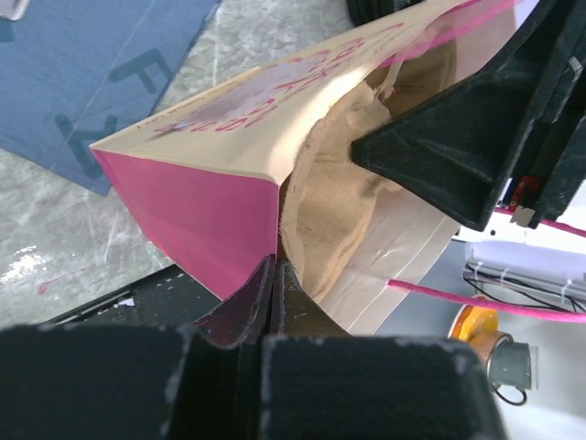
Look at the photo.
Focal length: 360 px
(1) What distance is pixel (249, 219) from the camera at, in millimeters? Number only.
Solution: 154
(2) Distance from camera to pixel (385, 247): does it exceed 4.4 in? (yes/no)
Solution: Yes
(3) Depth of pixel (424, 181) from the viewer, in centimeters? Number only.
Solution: 17.4
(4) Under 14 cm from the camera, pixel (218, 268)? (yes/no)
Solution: No
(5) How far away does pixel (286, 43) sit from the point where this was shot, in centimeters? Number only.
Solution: 43.7
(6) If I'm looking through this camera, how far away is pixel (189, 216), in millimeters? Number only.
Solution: 202
